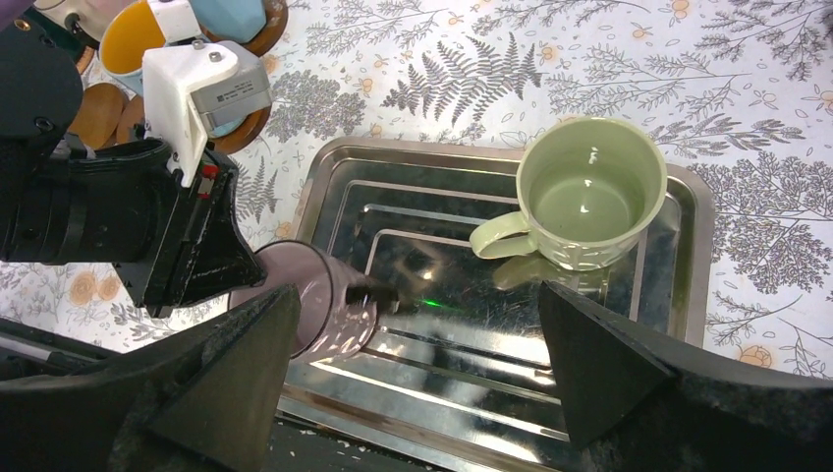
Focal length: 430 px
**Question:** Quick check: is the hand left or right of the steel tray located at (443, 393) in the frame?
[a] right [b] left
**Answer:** [b]

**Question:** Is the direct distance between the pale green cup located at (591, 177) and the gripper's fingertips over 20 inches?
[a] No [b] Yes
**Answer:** [a]

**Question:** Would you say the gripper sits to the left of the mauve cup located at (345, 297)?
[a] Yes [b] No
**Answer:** [b]

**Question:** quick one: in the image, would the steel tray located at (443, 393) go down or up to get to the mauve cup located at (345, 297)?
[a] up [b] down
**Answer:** [a]

